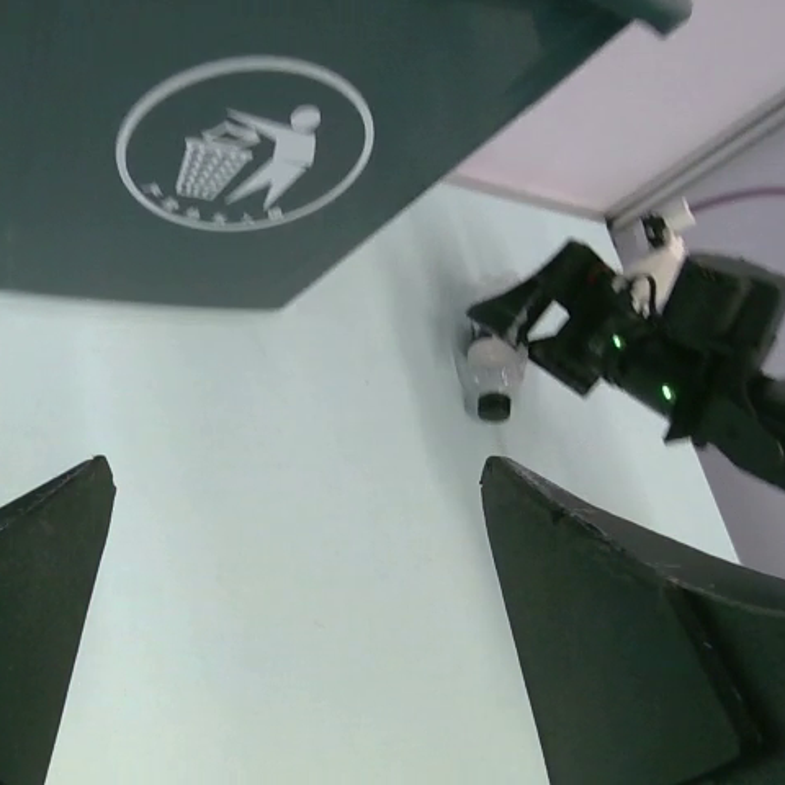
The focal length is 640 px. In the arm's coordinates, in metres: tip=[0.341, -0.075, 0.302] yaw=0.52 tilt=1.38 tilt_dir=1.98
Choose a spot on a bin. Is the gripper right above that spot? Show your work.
Bin: at (167, 151)
Spot straight below the gripper: (70, 625)
Gap right in the picture ≈ -0.017 m (measured in the arm's xy plane; from this camera angle, the point appears right of the landing spot)
Gap up in the picture ≈ 0.196 m
Picture right, in the arm's axes = (cos(yaw), sin(yaw)) = (cos(0.52), sin(0.52)) = (0.868, 0.497)
Picture up, in the arm's axes = (-sin(yaw), cos(yaw)) = (-0.497, 0.868)
Move = gap right · picture right + gap up · picture up = -0.017 · (0.868, 0.497) + 0.196 · (-0.497, 0.868) = (-0.112, 0.162) m
Goal = tip + move = (0.341, -0.075) + (-0.112, 0.162) = (0.229, 0.087) m
Length of the move = √((-0.112)² + 0.162²) = 0.197 m
Lined up (within 0.02 m)? 0.197 ≥ 0.02, so no
